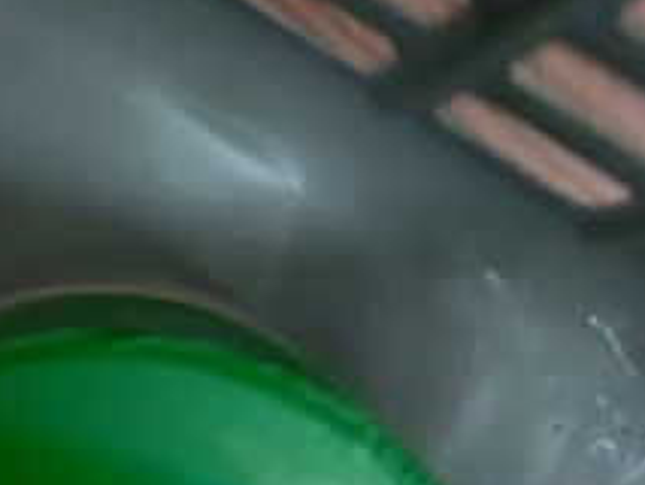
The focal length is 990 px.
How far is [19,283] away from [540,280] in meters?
0.082

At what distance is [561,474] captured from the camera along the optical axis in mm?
169

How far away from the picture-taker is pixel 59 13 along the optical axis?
152mm

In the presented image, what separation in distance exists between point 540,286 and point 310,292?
3.6 cm

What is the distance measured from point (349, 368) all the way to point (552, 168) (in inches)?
1.73

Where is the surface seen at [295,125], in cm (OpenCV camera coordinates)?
(-0.5, -1.9, 15.9)

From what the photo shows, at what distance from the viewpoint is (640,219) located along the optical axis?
0.492 ft

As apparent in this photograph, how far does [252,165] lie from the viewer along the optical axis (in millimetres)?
159

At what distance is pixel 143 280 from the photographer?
0.511 ft

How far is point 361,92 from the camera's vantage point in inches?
6.21

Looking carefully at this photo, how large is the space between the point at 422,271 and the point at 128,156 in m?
0.050

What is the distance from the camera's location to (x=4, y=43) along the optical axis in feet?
0.495

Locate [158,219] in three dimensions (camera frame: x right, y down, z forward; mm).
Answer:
(-27, -4, 157)

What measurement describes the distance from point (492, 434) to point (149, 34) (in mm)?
84

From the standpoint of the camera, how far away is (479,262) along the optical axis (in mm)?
165

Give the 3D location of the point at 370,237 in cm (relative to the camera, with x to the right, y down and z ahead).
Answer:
(0.7, -0.1, 16.3)

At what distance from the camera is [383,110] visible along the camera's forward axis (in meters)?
0.159
